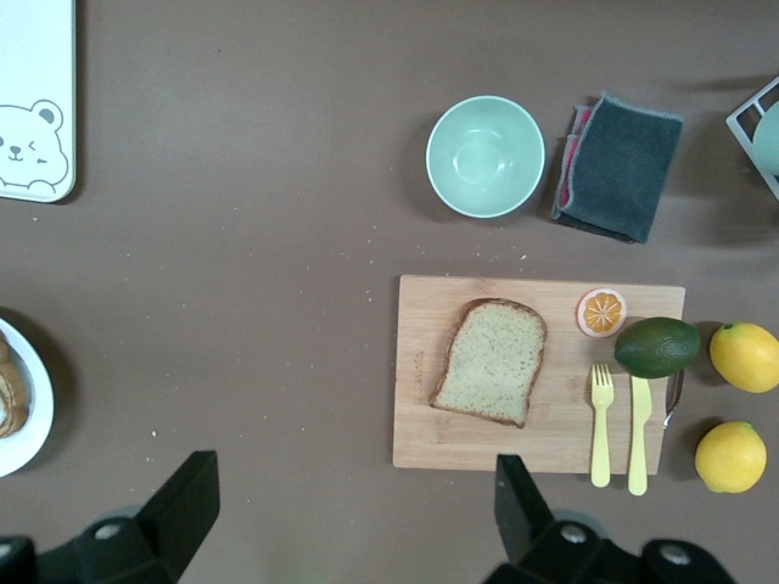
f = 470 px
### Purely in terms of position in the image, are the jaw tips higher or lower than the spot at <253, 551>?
higher

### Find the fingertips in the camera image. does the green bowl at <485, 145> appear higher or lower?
higher

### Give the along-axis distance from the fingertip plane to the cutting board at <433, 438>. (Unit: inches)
15 inches

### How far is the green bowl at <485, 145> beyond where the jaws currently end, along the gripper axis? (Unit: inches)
14 inches

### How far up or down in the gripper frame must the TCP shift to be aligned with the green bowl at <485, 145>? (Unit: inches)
7 inches up

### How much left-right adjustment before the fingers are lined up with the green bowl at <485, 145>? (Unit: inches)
4 inches right

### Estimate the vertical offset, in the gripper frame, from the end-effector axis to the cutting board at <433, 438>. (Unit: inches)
6 inches down

